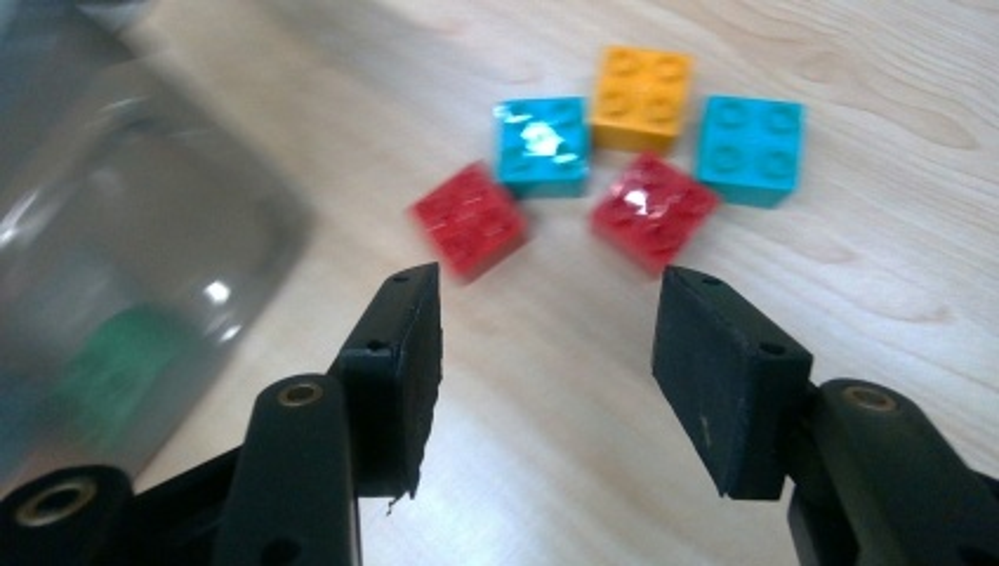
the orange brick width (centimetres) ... 3.2
